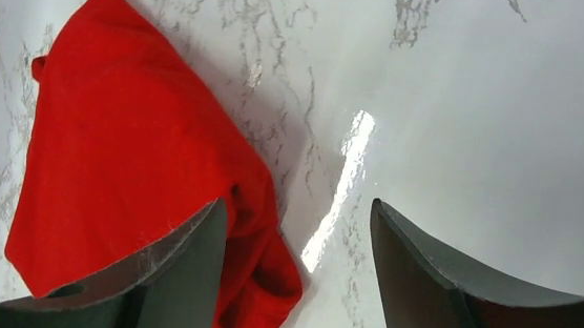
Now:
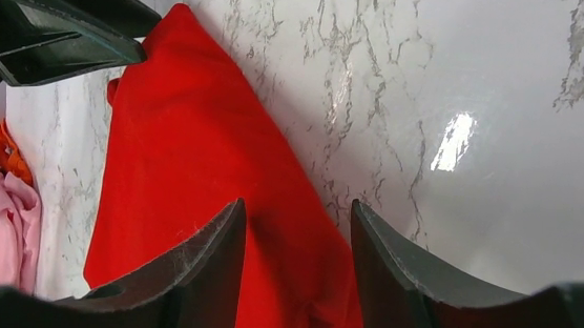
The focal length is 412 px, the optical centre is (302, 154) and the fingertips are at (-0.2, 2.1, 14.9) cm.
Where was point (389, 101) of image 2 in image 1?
[287, 55]
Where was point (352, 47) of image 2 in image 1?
[259, 17]
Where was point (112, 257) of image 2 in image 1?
[38, 229]
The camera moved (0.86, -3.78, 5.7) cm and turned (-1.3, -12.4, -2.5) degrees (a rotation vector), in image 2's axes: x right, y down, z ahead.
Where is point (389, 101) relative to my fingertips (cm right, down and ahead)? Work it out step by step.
Same point in image 1: (287, 55)
Lens distortion: small
With the camera's turn undone = (287, 55) rotated by (1.3, 12.4, 2.5) degrees = (382, 45)
Parallax in y = 45 - 101 = -56 px
Pixels from centre = 45 - 154 = -109 px
Depth = (focal length * move down - pixels from centre * move ahead) / parallax = (412 * (-3.78) - (-109) * 5.7) / (-56) = (-1557.36 - (-621.3)) / (-56) = -936.06 / (-56) = 16.7 cm
Right of the camera = (x - centre x) * depth / focal length = (389 - 302) * 16.7 / 412 = 3.5 cm
Down from the camera = (y - centre y) * depth / focal length = (101 - 154) * 16.7 / 412 = -2.1 cm
From the fingertips = (right, down, depth) - fingertips = (3.5, -2.1, 16.7) - (-0.2, 2.1, 14.9) = (3.7, -4.2, 1.8) cm
Between the fingers? no
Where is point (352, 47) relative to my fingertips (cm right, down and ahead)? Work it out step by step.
Same point in image 1: (259, 17)
Lens distortion: small
With the camera's turn undone = (259, 17) rotated by (1.3, 12.4, 2.5) degrees = (355, 6)
Parallax in y = 6 - 47 = -41 px
Pixels from centre = 6 - 154 = -148 px
Depth = (focal length * move down - pixels from centre * move ahead) / parallax = (412 * (-3.78) - (-148) * 5.7) / (-41) = (-1557.36 - (-843.6)) / (-41) = -713.76 / (-41) = 17.4 cm
Right of the camera = (x - centre x) * depth / focal length = (352 - 302) * 17.4 / 412 = 2.1 cm
Down from the camera = (y - centre y) * depth / focal length = (47 - 154) * 17.4 / 412 = -4.5 cm
From the fingertips = (right, down, depth) - fingertips = (2.1, -4.5, 17.4) - (-0.2, 2.1, 14.9) = (2.3, -6.6, 2.5) cm
Between the fingers? no
